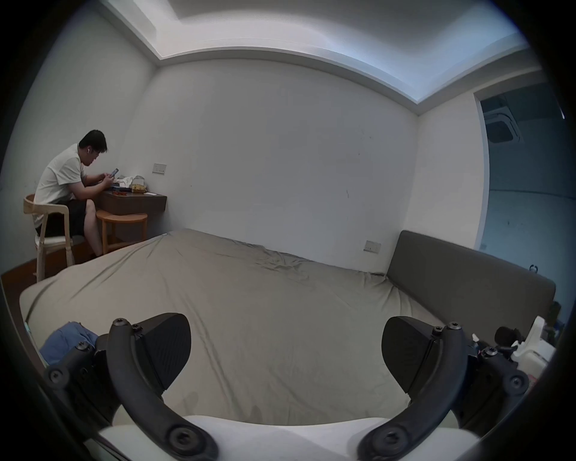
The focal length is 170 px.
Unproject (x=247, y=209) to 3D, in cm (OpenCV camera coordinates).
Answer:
(-34.3, -18.3, 140.7)

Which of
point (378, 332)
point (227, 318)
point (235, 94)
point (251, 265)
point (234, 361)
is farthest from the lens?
point (235, 94)

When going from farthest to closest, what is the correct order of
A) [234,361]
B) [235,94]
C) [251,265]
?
[235,94] > [251,265] > [234,361]

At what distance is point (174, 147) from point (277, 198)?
114.6cm

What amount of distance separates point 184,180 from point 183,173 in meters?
0.067

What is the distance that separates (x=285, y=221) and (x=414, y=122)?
5.911 ft

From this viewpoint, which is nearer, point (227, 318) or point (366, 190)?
point (227, 318)

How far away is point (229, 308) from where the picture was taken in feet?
1.919

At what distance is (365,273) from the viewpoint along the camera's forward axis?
1454mm

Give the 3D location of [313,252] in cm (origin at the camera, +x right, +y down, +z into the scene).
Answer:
(22.0, 18.6, 148.1)

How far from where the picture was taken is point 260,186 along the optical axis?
4.522 feet

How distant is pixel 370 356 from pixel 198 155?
1.795 metres

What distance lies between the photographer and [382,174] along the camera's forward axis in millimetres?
1385

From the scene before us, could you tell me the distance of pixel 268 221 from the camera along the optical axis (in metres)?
1.429

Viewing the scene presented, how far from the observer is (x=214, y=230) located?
1.428 metres

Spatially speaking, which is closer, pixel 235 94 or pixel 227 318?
pixel 227 318

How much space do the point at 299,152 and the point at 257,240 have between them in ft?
2.731

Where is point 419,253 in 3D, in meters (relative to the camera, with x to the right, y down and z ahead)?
(1.060, 0.178, 1.108)

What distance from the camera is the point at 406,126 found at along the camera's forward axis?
1.297m

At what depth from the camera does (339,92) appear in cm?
124.1

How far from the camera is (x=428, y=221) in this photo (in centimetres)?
113.2

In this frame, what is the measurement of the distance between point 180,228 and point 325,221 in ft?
4.193

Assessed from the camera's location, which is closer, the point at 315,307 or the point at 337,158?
the point at 315,307
